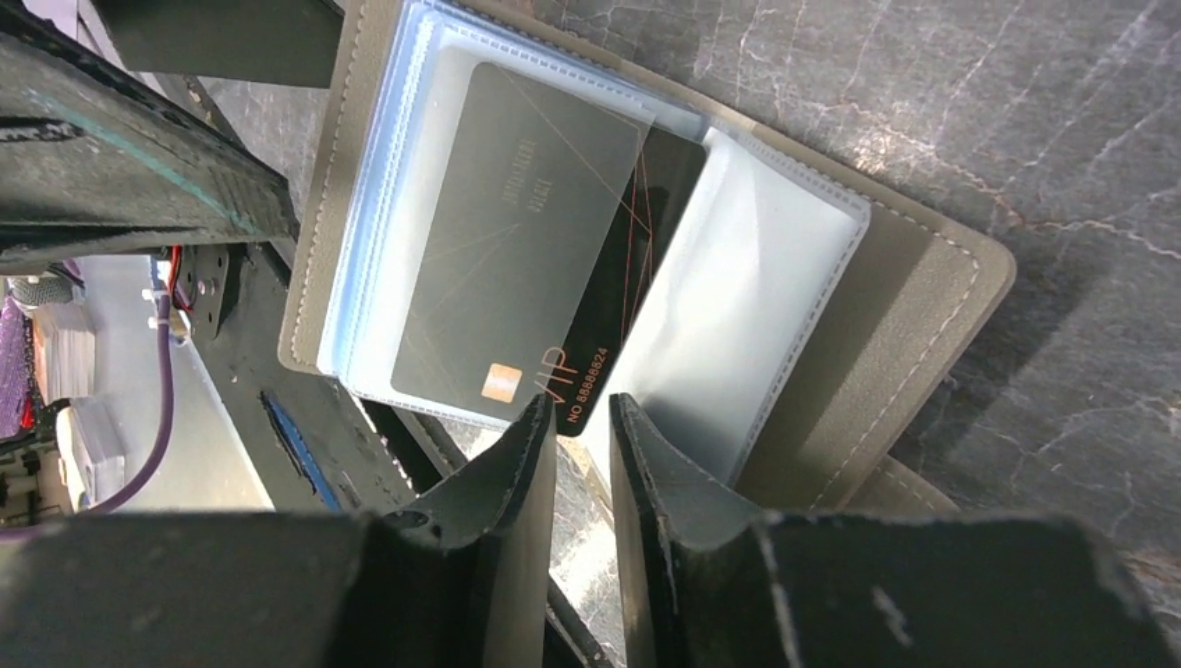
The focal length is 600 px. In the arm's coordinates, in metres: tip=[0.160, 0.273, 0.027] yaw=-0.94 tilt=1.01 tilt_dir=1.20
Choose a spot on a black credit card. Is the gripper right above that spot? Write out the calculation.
Black credit card: at (514, 320)
Where the gripper would land: (628, 394)
Gap right in the picture ~ -0.015 m
Gap up in the picture ~ 0.021 m
Picture right, in the arm's axes = (cos(yaw), sin(yaw)) = (cos(-0.94), sin(-0.94)) = (0.590, -0.808)
Picture up, in the arm's axes = (-sin(yaw), cos(yaw)) = (0.808, 0.590)
Move = gap right * picture right + gap up * picture up = -0.015 * (0.590, -0.808) + 0.021 * (0.808, 0.590) = (0.008, 0.025) m
Goal = tip + move = (0.160, 0.273) + (0.008, 0.025) = (0.168, 0.298) m
Length of the move = sqrt(0.008**2 + 0.025**2) = 0.026 m
Lined up (within 0.02 m)? 0.026 >= 0.02, so no
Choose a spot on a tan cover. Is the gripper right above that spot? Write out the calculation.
Tan cover: at (928, 274)
Where the gripper would land: (628, 394)
Gap right in the picture ~ 0.072 m
Gap up in the picture ~ 0.031 m
Picture right, in the arm's axes = (cos(yaw), sin(yaw)) = (cos(-0.94), sin(-0.94)) = (0.590, -0.808)
Picture up, in the arm's axes = (-sin(yaw), cos(yaw)) = (0.808, 0.590)
Move = gap right * picture right + gap up * picture up = 0.072 * (0.590, -0.808) + 0.031 * (0.808, 0.590) = (0.068, -0.040) m
Goal = tip + move = (0.160, 0.273) + (0.068, -0.040) = (0.228, 0.233) m
Length of the move = sqrt(0.068**2 + (-0.040)**2) = 0.079 m
Lined up (within 0.02 m)? 0.079 >= 0.02, so no
